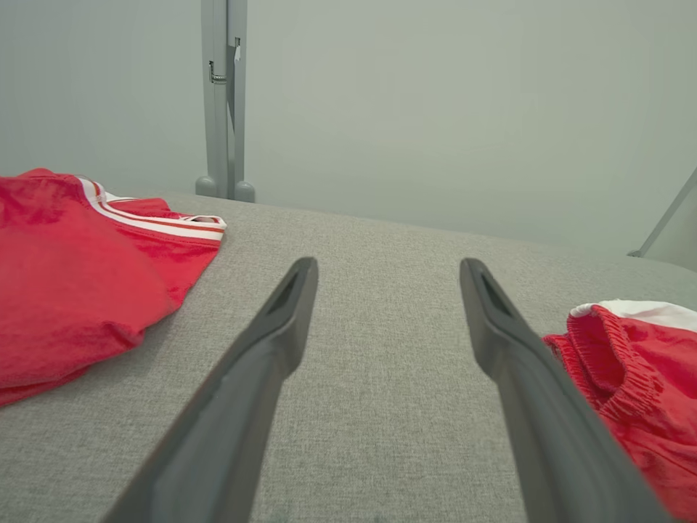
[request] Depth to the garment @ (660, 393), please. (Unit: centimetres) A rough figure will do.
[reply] Approximately 18 centimetres
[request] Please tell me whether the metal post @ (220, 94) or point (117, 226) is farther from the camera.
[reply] The metal post @ (220, 94)
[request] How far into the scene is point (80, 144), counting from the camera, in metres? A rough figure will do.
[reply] Approximately 0.64 metres
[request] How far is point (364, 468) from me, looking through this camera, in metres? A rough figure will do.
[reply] Approximately 0.18 metres
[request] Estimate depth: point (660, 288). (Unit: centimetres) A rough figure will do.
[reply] Approximately 40 centimetres
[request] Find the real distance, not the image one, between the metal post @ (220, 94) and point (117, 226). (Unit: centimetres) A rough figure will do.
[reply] Approximately 42 centimetres
